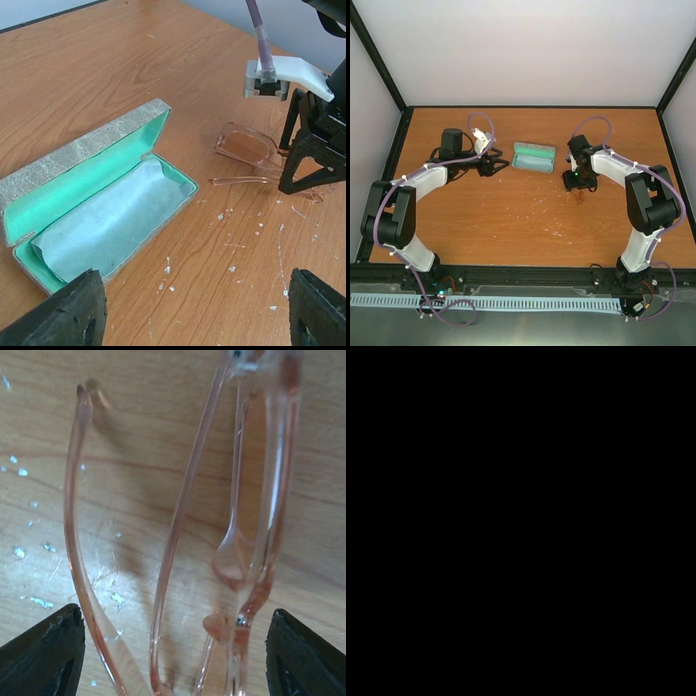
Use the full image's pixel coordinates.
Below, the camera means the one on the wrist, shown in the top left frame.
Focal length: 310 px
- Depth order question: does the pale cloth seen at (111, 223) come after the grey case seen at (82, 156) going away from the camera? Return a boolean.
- true
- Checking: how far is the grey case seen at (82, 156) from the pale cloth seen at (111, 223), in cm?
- I'd say 7.6 cm.
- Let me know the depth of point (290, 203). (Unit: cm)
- Depth: 34.7 cm.
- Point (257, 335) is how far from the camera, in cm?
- The depth is 24.1 cm.
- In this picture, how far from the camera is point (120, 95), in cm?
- Around 41.0 cm.
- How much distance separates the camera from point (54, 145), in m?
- 0.329 m from the camera.
